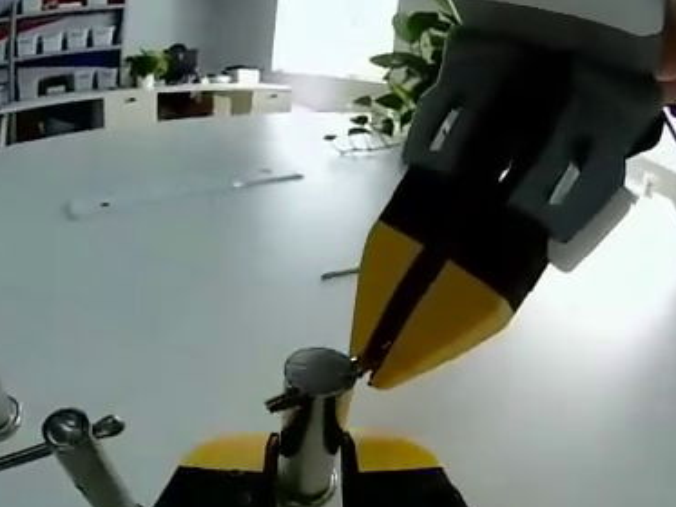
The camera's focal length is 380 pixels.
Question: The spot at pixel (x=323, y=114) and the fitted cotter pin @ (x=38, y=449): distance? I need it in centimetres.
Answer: My estimate is 120.3 cm.

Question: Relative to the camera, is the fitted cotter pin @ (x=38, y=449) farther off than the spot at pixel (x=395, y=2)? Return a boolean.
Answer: False

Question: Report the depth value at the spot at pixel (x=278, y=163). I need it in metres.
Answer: 0.550 m.

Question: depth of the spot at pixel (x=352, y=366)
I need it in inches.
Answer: It's roughly 4.0 in from the lens.

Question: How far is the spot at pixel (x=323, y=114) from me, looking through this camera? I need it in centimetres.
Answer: That's 116.1 cm.

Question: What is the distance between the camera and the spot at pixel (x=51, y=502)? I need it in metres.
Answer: 0.090 m.

